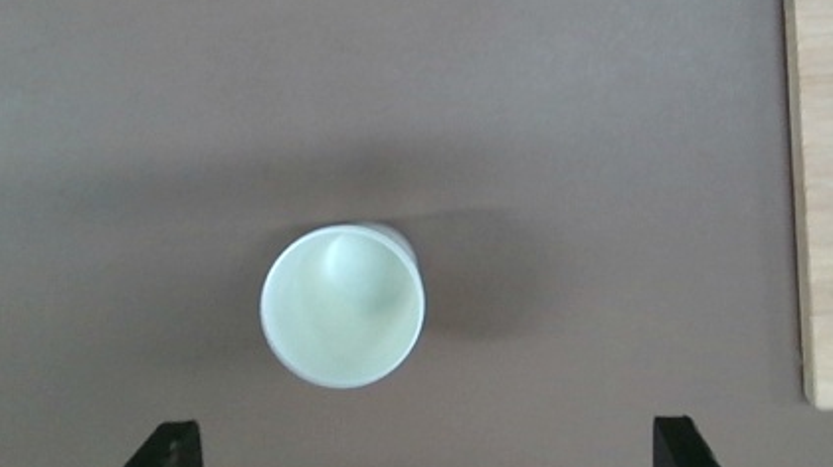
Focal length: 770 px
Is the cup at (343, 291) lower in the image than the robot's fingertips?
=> no
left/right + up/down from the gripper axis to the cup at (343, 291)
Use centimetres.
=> left 6.4 / down 5.3
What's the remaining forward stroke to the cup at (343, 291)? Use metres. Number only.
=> 0.273
